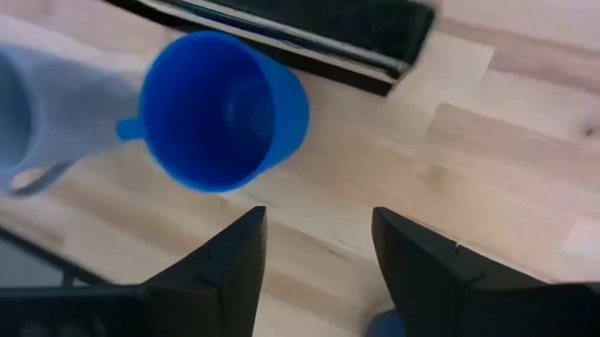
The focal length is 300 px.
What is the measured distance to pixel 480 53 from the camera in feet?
0.679

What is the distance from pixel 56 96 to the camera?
200 millimetres

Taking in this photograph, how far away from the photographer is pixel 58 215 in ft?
1.093

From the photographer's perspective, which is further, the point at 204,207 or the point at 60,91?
the point at 204,207

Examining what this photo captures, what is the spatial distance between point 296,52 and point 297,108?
0.058 meters

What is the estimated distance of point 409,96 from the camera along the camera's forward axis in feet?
0.731

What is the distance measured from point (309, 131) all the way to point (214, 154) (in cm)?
7.7

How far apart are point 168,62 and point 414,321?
0.175 meters

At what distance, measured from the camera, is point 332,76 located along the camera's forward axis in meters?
0.234

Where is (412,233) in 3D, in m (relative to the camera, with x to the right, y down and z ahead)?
(0.032, 0.018, 0.084)

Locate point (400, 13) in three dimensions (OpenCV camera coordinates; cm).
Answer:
(7.2, -11.0, 21.4)

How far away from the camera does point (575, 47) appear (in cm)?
19.3

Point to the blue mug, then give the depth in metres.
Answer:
(220, 111), 0.245 metres

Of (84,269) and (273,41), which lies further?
(84,269)

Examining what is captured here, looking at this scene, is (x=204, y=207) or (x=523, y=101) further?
(x=204, y=207)

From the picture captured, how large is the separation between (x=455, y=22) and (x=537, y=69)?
62 millimetres

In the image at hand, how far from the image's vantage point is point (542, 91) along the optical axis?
20.2 centimetres

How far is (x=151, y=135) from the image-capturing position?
0.577ft
